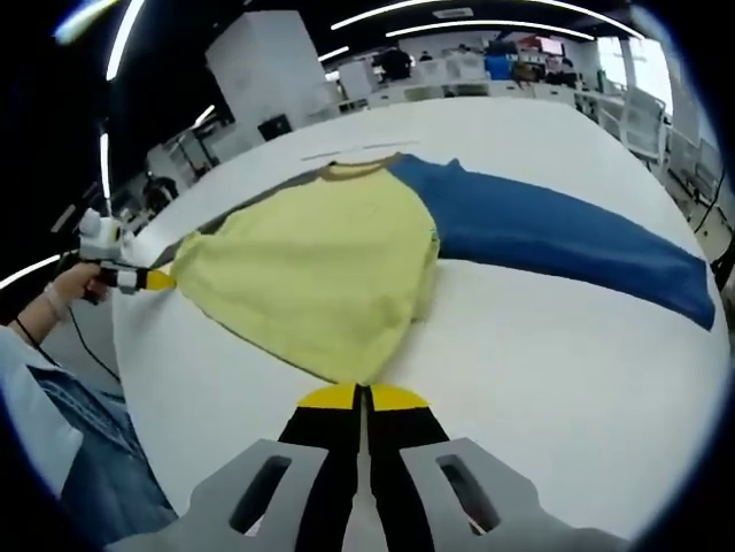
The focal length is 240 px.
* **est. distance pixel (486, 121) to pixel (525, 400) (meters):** 0.531
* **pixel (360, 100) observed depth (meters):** 2.019
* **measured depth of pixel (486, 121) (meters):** 0.394
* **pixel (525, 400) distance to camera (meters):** 0.088
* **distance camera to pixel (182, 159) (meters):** 4.172
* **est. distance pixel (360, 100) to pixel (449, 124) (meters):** 2.189
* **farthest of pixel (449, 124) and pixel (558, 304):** pixel (449, 124)
